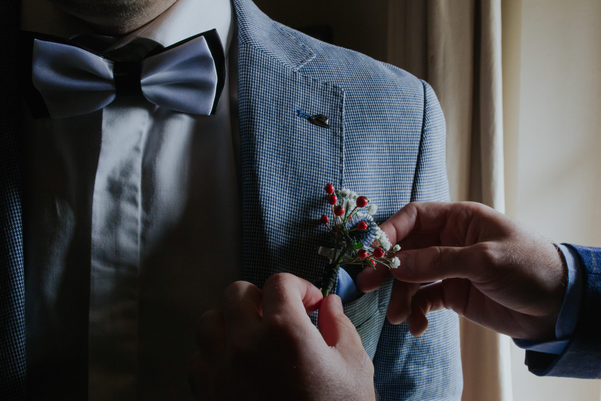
the white and black bow tie z distance from camera ... 0.302 metres
the boutonniere located at column 353, row 236 / the blue shirt cuff located at column 566, row 308 distance ... 0.143 metres
measured depth of the blue shirt cuff ... 0.307 metres
sensor-to-boutonniere distance ... 0.278 metres
